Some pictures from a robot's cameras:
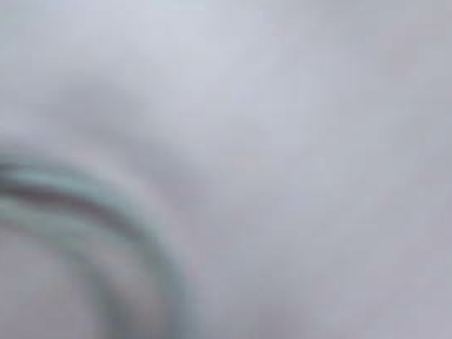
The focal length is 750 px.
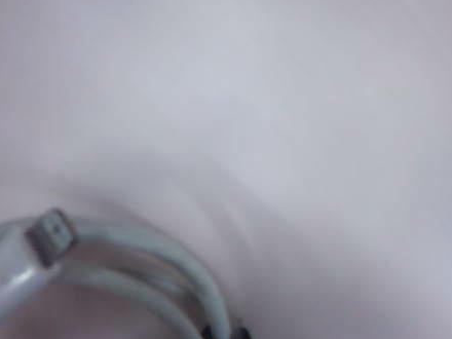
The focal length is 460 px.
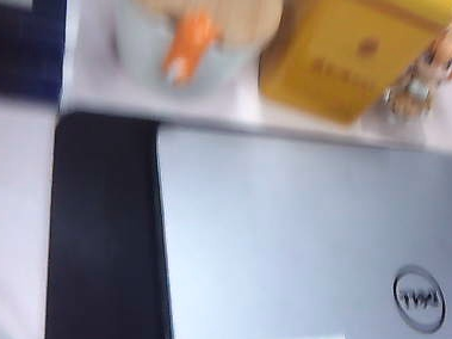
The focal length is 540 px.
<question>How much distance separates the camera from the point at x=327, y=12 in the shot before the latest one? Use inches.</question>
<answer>4.0 inches</answer>
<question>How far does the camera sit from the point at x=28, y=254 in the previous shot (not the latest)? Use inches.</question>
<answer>3.3 inches</answer>
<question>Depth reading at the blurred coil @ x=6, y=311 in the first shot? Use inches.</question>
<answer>5.8 inches</answer>
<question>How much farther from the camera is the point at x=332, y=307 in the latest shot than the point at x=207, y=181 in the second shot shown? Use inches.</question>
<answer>8.5 inches</answer>
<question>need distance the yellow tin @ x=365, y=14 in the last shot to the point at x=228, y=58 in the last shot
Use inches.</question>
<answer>3.6 inches</answer>
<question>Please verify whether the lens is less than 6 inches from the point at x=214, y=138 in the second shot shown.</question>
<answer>Yes</answer>
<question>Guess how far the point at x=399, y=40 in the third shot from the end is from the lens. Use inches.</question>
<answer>5.9 inches</answer>
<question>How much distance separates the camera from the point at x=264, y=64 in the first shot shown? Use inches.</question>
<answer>5.8 inches</answer>
